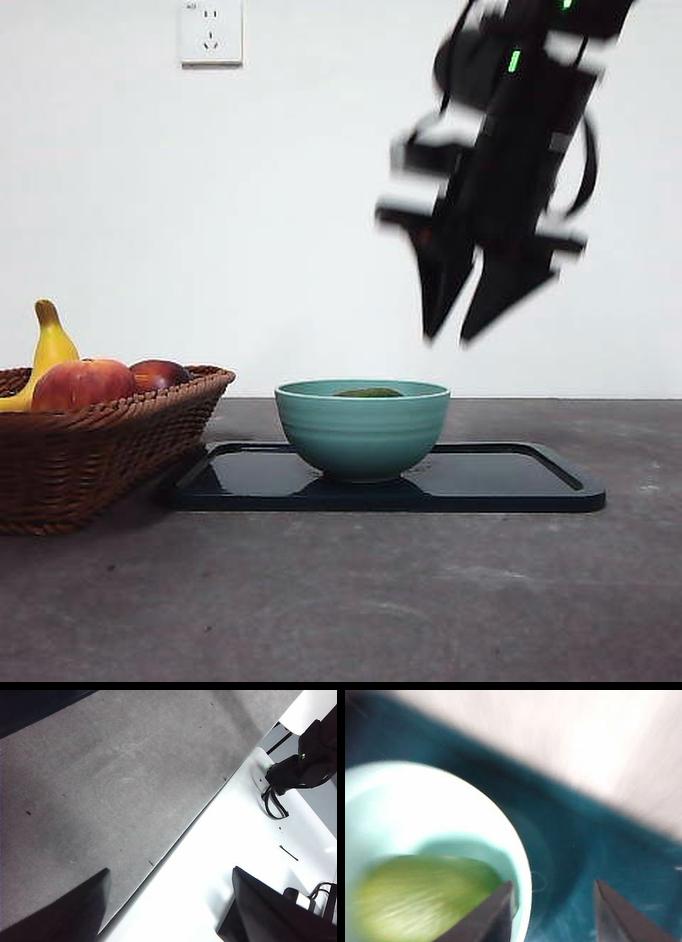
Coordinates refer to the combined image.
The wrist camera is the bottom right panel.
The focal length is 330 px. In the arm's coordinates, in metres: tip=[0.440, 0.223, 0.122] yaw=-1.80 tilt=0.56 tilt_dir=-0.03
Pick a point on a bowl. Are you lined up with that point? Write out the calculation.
Bowl: pixel (354, 820)
Where the gripper would land: (569, 884)
Gap right in the picture: about -0.117 m
Gap up in the picture: about 0.034 m
Picture right, in the arm's axes = (cos(yaw), sin(yaw)) = (cos(-1.80), sin(-1.80)) = (-0.227, -0.974)
Picture up, in the arm's axes = (-sin(yaw), cos(yaw)) = (0.974, -0.227)
Move = gap right * picture right + gap up * picture up = -0.117 * (-0.227, -0.974) + 0.034 * (0.974, -0.227) = (0.060, 0.106) m
New position = tip + move = (0.440, 0.223) + (0.060, 0.106) = (0.500, 0.329) m
Distance to move = sqrt(0.060^2 + 0.106^2) = 0.122 m
Lined up (within 0.02 m)? 0.122 >= 0.02, so no
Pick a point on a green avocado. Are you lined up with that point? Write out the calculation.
Green avocado: pixel (413, 901)
Where the gripper would land: (569, 884)
Gap right in the picture: about -0.071 m
Gap up in the picture: about -0.007 m
Picture right, in the arm's axes = (cos(yaw), sin(yaw)) = (cos(-1.80), sin(-1.80)) = (-0.227, -0.974)
Picture up, in the arm's axes = (-sin(yaw), cos(yaw)) = (0.974, -0.227)
Move = gap right * picture right + gap up * picture up = -0.071 * (-0.227, -0.974) + (-0.007) * (0.974, -0.227) = (0.009, 0.071) m
New position = tip + move = (0.440, 0.223) + (0.009, 0.071) = (0.449, 0.294) m
Distance to move = sqrt(0.009^2 + 0.071^2) = 0.072 m
Lined up (within 0.02 m)? 0.072 >= 0.02, so no
